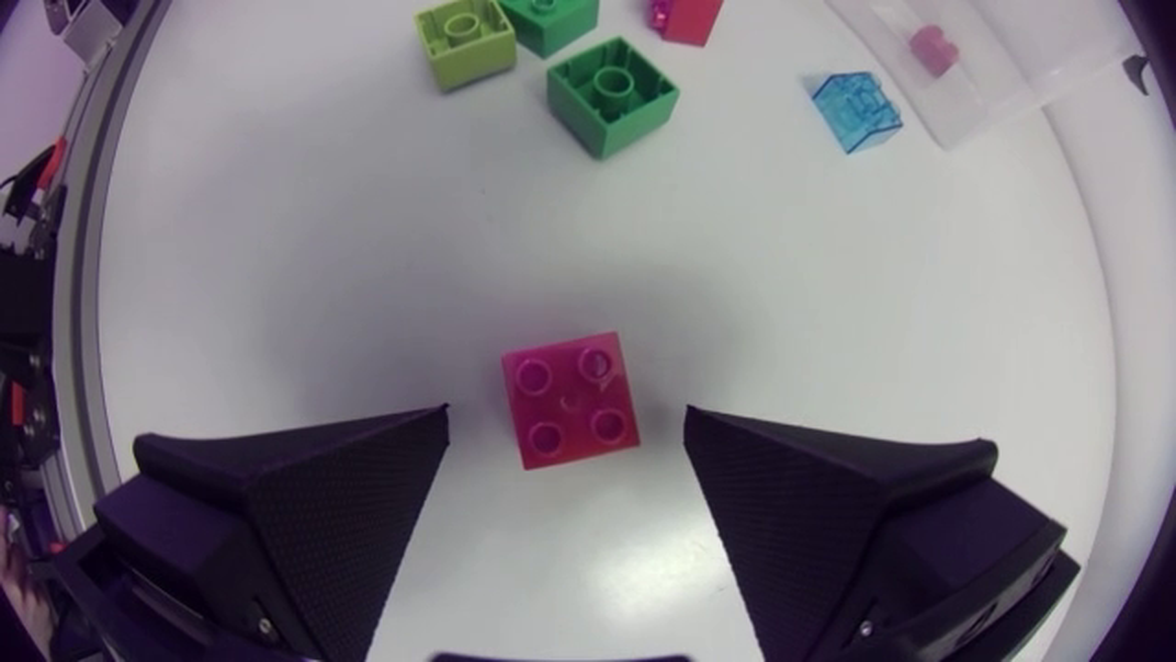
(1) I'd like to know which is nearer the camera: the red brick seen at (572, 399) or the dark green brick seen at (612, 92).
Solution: The nearer one is the red brick.
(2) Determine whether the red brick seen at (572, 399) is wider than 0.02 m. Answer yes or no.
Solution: Yes
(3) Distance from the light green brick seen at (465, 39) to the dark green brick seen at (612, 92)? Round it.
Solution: Roughly 0.06 m in a straight line.
